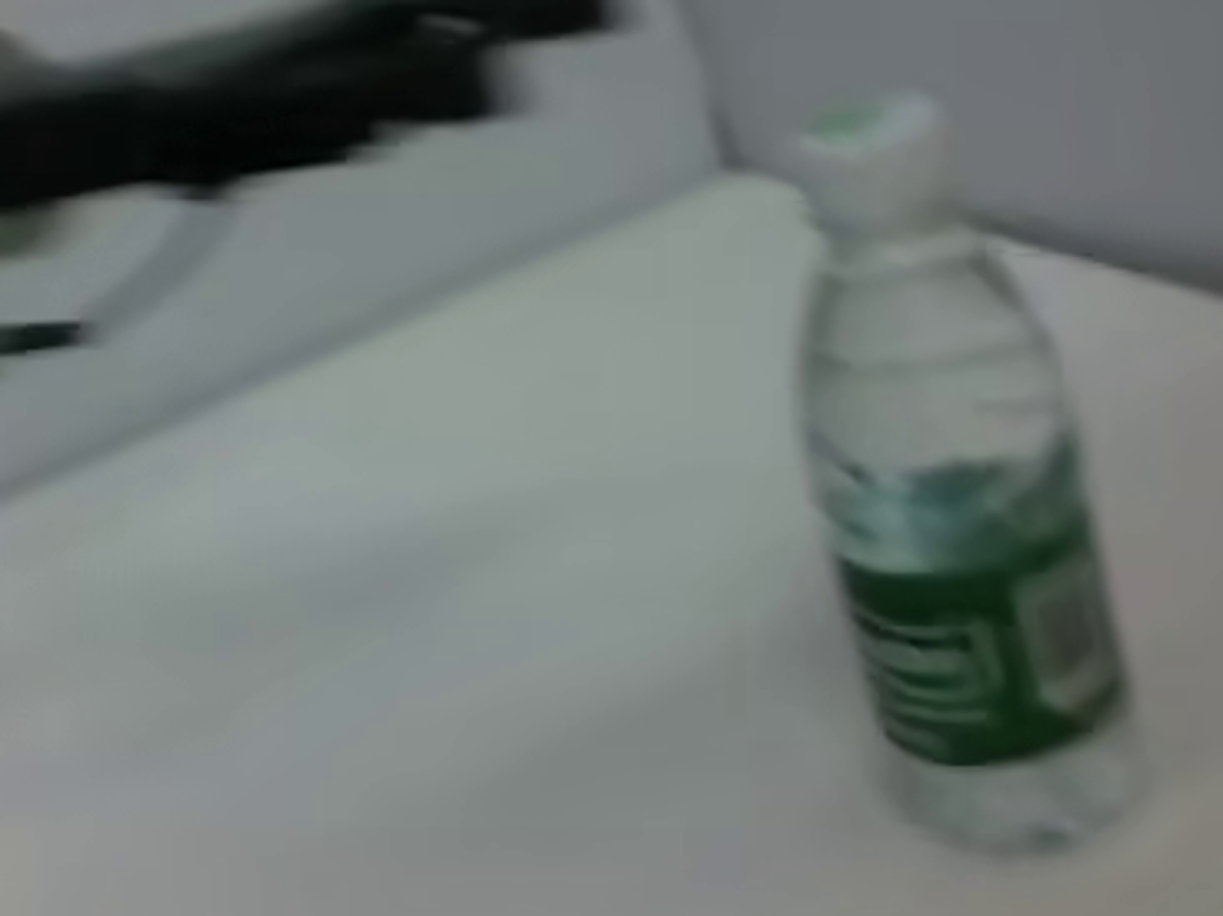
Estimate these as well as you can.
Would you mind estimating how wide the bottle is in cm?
About 5.7 centimetres.
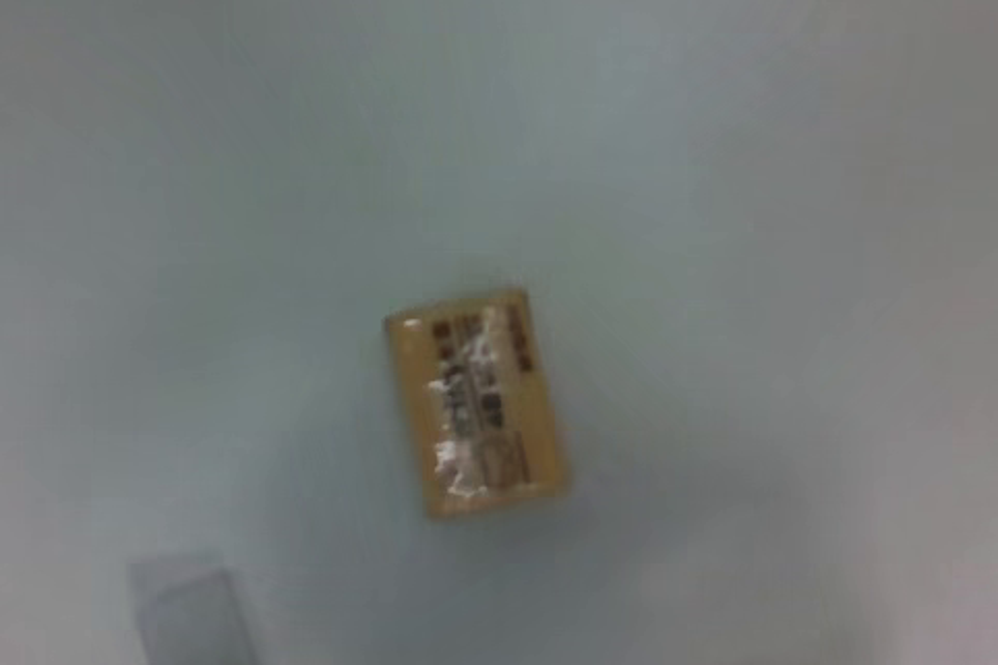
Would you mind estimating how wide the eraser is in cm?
About 2.1 centimetres.
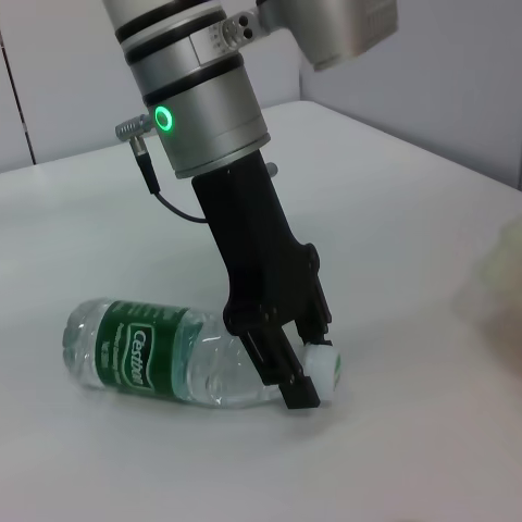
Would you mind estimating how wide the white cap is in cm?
About 2.1 centimetres.
